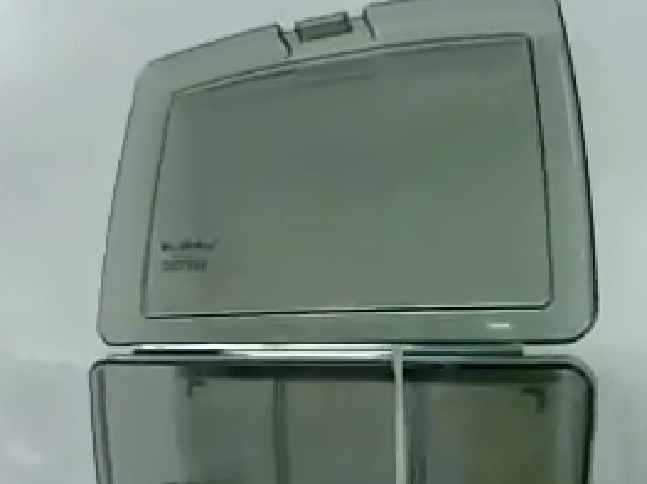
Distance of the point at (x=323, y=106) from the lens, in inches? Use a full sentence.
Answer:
In camera coordinates, the point at (x=323, y=106) has a depth of 7.2 inches.
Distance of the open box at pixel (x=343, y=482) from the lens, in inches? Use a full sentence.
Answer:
In camera coordinates, the open box at pixel (x=343, y=482) has a depth of 6.8 inches.
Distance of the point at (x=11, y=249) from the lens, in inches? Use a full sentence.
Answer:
In camera coordinates, the point at (x=11, y=249) has a depth of 10.6 inches.
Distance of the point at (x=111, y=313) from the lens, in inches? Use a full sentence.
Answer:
In camera coordinates, the point at (x=111, y=313) has a depth of 7.0 inches.
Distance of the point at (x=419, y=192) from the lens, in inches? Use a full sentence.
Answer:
In camera coordinates, the point at (x=419, y=192) has a depth of 6.4 inches.
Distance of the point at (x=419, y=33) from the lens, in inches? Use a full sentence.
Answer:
In camera coordinates, the point at (x=419, y=33) has a depth of 6.7 inches.
